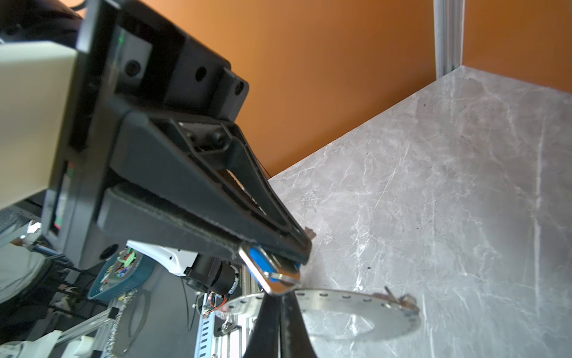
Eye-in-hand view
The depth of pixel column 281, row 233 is 0.087m.
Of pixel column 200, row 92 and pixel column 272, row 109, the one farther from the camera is pixel column 272, row 109.
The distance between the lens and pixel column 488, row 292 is 0.275m.
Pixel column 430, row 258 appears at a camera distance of 0.331m.
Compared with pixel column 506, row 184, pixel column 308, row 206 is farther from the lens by 0.190m.
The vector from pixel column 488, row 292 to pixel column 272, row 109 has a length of 0.550m.
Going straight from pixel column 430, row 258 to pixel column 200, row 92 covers 0.408m.
